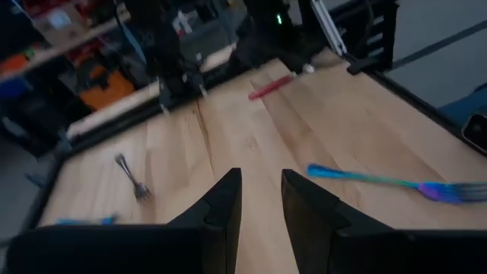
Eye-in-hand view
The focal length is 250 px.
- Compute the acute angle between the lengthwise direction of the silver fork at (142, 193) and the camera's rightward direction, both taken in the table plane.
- 47°
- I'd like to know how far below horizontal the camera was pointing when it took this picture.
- 43°
